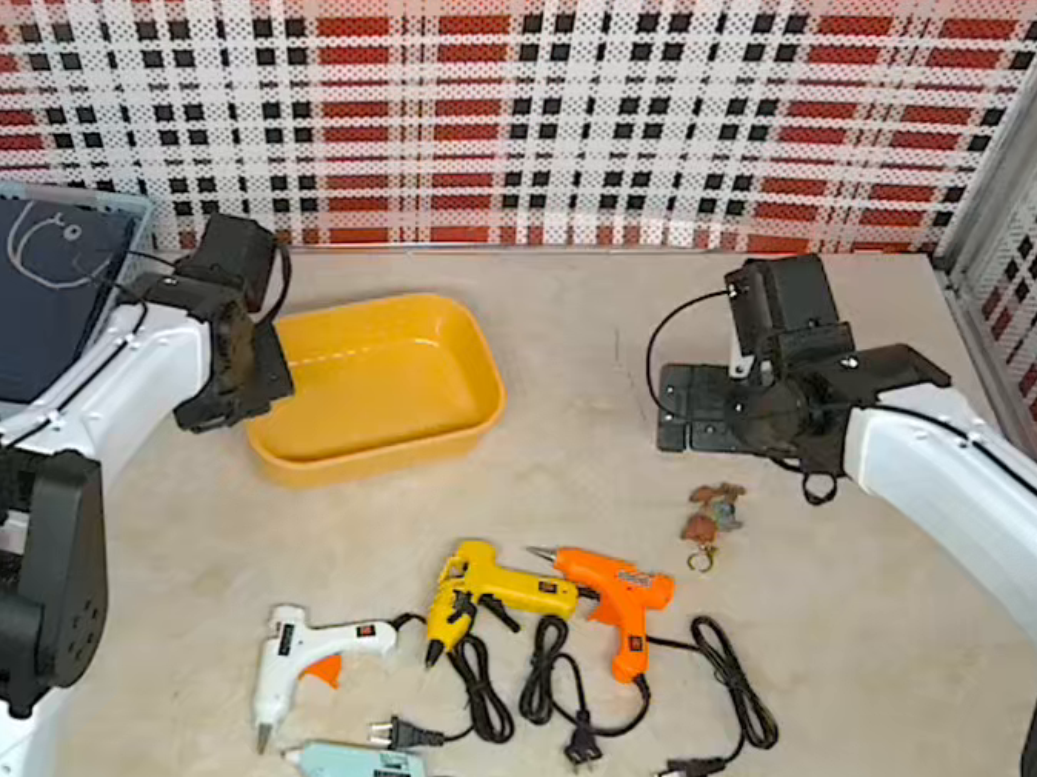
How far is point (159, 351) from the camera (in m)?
0.700
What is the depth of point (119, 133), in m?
1.169
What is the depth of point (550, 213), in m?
1.275
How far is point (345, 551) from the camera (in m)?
1.003
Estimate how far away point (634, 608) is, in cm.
95.1
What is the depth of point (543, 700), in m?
0.909
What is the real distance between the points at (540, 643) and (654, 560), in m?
0.136
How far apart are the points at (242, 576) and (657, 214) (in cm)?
62.8
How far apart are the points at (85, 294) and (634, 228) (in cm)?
61.2
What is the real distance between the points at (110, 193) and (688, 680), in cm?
76.6
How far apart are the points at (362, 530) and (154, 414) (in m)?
0.368
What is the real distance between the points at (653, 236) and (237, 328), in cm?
65.6
